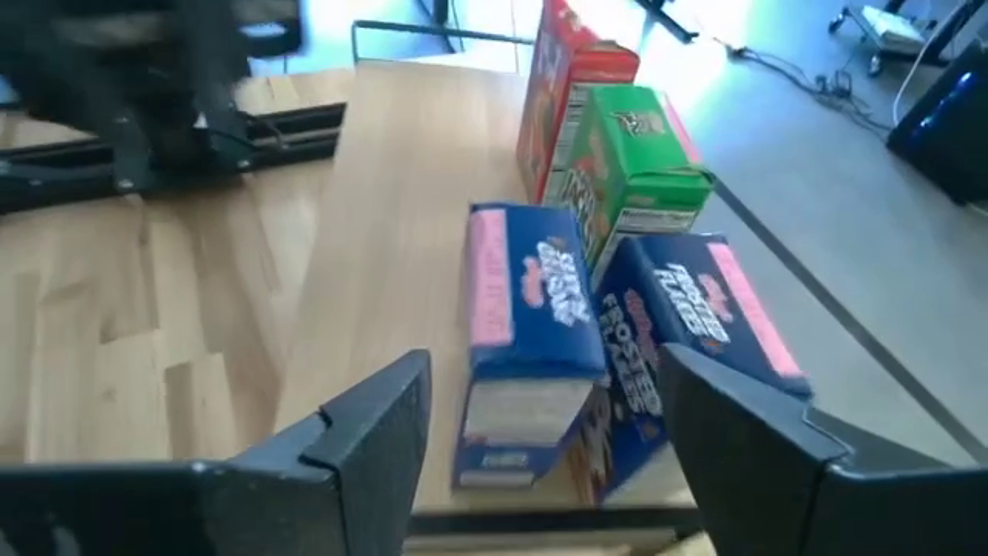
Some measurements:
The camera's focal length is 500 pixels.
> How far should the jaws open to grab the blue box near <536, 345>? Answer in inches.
1.6
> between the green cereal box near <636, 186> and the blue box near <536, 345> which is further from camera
green cereal box
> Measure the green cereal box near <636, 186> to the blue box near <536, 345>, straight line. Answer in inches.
3.7
